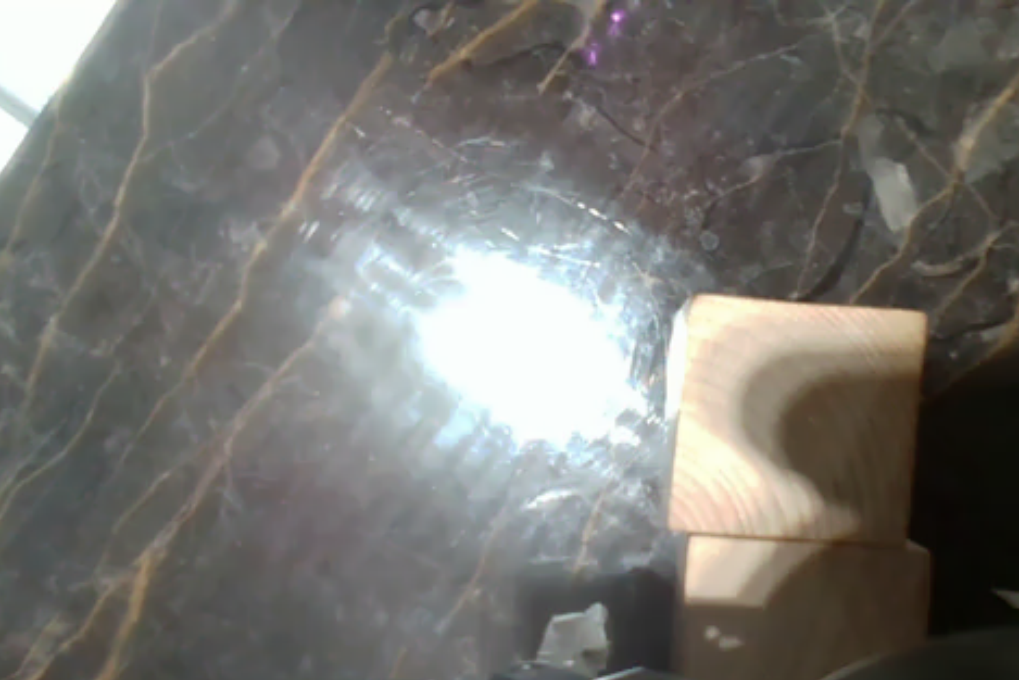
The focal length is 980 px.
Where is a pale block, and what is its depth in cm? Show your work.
Location: (791, 372)
Edge pixels: (671, 411), (914, 430)
Span in pixels = sqrt((914 - 671)^2 + (430 - 411)^2) = 244 px
True span ≈ 4.8 cm
Distance from the camera = focal length * true span / span in pixels = 980 * 4.8 / 244 = 19.3 cm
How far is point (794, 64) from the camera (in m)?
0.25
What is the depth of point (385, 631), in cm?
25.1
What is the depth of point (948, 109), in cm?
24.6
